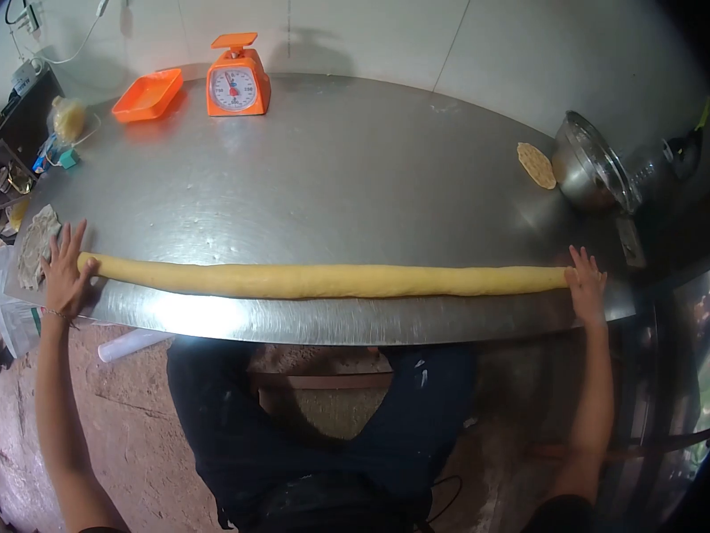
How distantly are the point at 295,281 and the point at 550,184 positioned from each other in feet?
2.204

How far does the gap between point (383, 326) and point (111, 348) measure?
1.187 metres

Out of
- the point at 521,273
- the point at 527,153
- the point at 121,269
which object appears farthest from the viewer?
the point at 527,153

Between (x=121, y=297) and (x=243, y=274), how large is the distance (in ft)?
0.715

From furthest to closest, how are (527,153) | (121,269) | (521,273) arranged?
(527,153) > (521,273) > (121,269)

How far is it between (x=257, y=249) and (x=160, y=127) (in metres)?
0.390

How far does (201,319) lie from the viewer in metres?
0.318

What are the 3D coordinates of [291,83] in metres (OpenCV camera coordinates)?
(-0.136, -0.421, 0.511)

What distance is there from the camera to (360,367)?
1.085 meters

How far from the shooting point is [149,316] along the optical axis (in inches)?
11.86

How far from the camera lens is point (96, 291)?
0.942 feet

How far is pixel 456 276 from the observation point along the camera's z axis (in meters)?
0.368

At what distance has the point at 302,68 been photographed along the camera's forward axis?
19.99 inches

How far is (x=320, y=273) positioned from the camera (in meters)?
0.335

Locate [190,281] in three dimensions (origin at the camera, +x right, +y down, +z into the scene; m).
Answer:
(-0.209, 0.019, 0.303)

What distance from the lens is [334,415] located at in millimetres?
568

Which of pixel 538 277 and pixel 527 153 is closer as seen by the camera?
pixel 538 277

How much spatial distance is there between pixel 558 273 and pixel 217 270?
0.568m

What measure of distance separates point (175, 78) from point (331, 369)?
1.104 meters

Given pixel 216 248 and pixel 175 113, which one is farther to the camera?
pixel 175 113

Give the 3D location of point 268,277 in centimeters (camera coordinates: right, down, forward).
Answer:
(-10.5, 1.3, 31.8)

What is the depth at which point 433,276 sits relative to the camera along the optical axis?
1.192 ft
